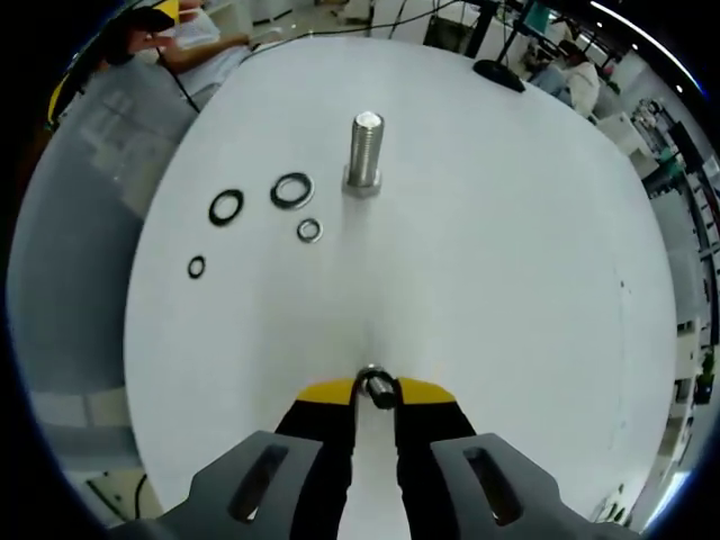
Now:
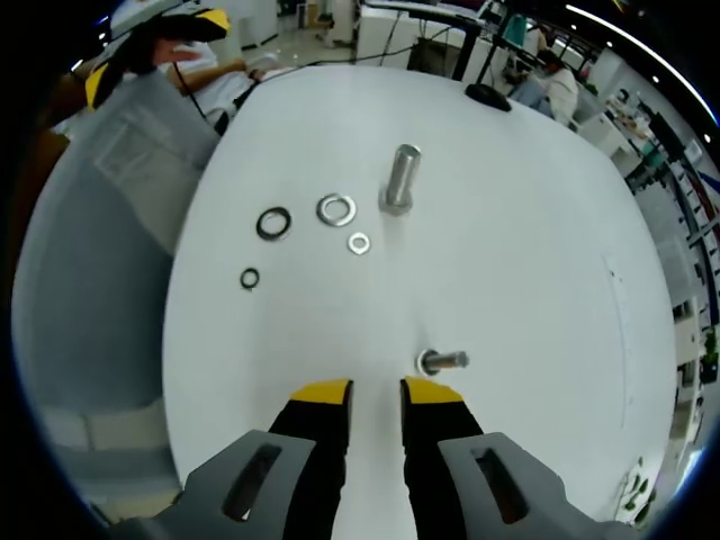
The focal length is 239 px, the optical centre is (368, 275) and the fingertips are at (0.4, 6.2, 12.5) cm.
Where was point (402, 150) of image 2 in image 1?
[358, 119]
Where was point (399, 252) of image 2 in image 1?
[361, 239]
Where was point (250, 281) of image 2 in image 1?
[196, 270]
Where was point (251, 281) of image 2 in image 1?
[197, 270]
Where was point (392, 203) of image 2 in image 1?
[355, 183]
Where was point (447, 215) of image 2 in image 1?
[427, 200]
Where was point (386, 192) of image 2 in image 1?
[349, 171]
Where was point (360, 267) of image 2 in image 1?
[312, 254]
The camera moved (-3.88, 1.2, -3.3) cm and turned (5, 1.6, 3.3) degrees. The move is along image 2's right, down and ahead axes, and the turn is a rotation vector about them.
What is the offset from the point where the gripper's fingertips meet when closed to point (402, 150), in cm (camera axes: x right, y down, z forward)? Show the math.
Match in image 1: (358, 119)
Lens distortion: too large to triangulate
Depth by eye ≈ 15.8 cm
Right of the camera ≈ 2.5 cm
Down from the camera ≈ -9.2 cm
Offset = (right, down, depth) - fingertips = (2.5, -9.2, 15.8) - (0.4, 6.2, 12.5) = (2.1, -15.4, 3.3) cm
Is that point where the fingertips would close? no
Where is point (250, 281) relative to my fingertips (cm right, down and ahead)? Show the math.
Match in image 1: (196, 270)
Lens distortion: too large to triangulate
Depth by eye ≈ 17.8 cm
Right of the camera ≈ -9.7 cm
Down from the camera ≈ 0.5 cm
Offset = (right, down, depth) - fingertips = (-9.7, 0.5, 17.8) - (0.4, 6.2, 12.5) = (-10.1, -5.7, 5.3) cm
Is that point where the fingertips would close? no
